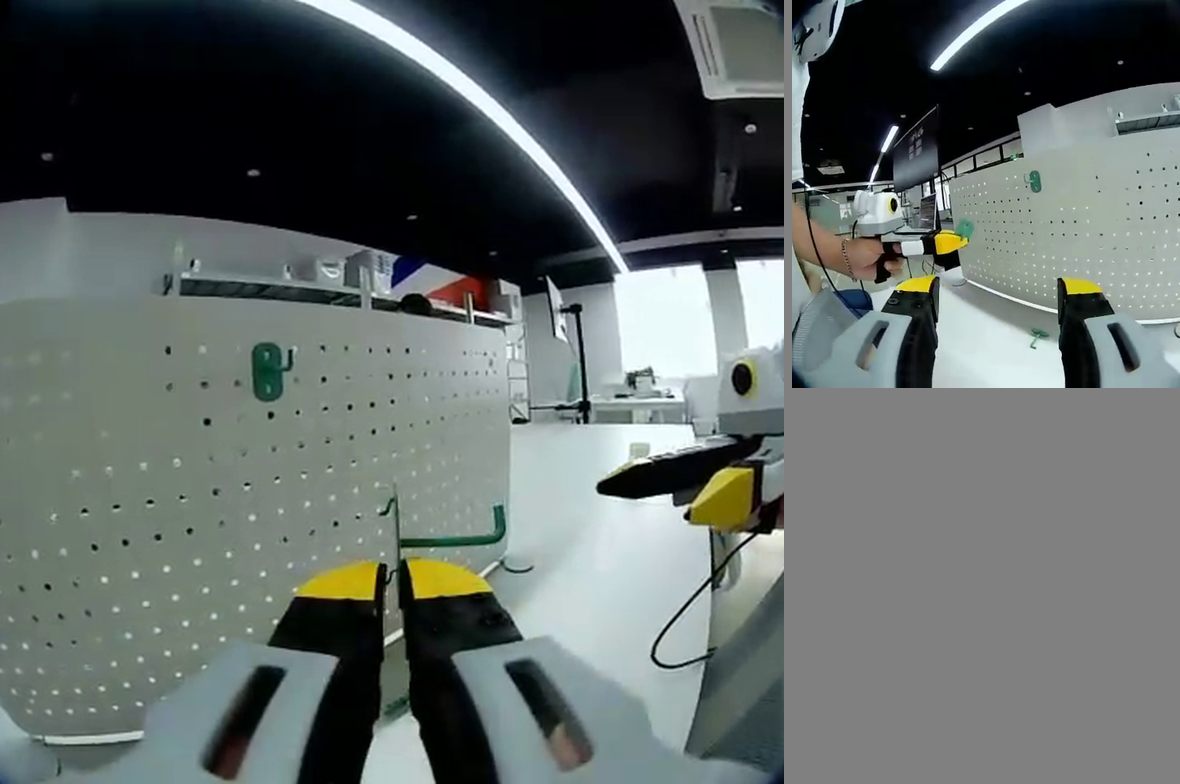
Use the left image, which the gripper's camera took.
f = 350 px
From where the picture was taken, the spot at (450, 291) is about 441.0 cm away.
Of the two, the spot at (508, 291) and the white pegboard at (99, 471), the one nearest the camera is the white pegboard at (99, 471).
The estimated distance from the spot at (328, 583) to the white pegboard at (99, 471) is 19.2 cm.
Measured from the camera, the spot at (328, 583) is 8.5 cm away.
The depth at the spot at (161, 606) is 18.2 cm.
The range from the camera to the spot at (652, 314) is 421.8 cm.
Relative to the camera, the spot at (183, 319) sits at a depth of 21.1 cm.
